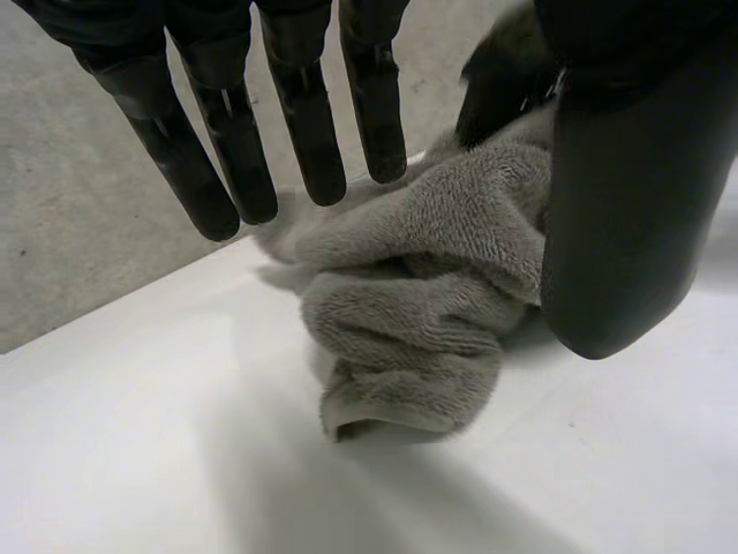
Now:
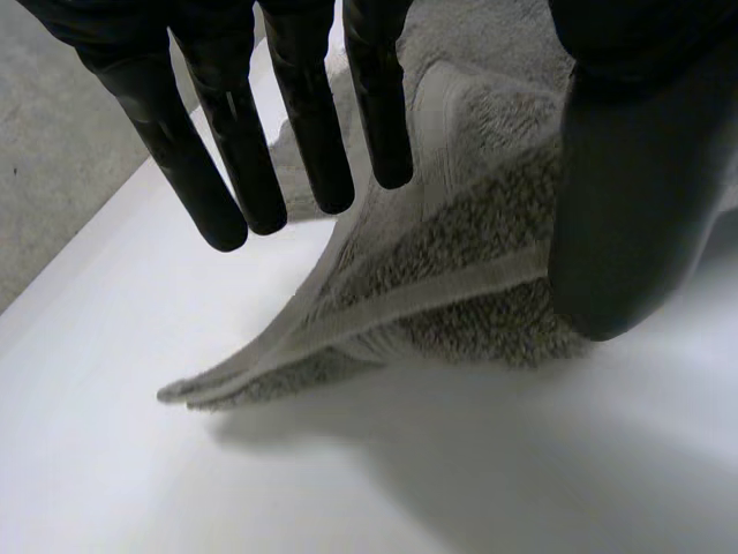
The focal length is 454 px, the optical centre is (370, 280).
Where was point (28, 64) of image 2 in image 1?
[89, 163]
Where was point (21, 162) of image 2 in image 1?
[34, 246]
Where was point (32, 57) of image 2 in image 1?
[96, 158]
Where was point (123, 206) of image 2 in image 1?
[109, 324]
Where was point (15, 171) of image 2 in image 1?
[23, 253]
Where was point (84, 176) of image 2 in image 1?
[91, 275]
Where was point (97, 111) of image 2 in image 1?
[134, 220]
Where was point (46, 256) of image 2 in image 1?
[9, 344]
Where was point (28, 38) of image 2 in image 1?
[101, 142]
